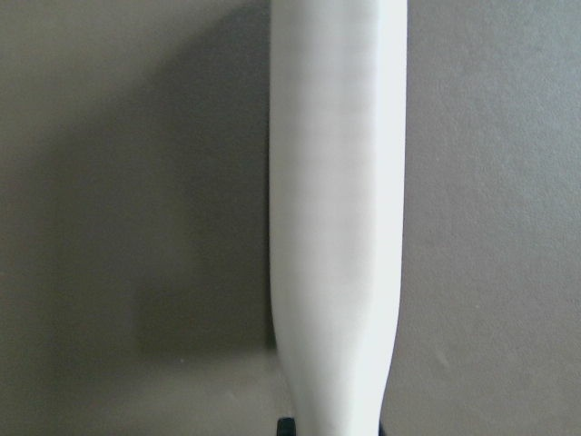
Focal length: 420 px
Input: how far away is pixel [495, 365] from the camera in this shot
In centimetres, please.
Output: 18.1 centimetres
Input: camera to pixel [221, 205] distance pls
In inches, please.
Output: 7.0 inches
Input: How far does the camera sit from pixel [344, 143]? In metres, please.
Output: 0.104 metres
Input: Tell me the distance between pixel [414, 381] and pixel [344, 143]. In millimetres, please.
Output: 124 millimetres
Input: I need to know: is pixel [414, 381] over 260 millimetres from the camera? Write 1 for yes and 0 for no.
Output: 0
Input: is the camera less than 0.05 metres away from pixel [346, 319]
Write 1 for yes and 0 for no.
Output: 0
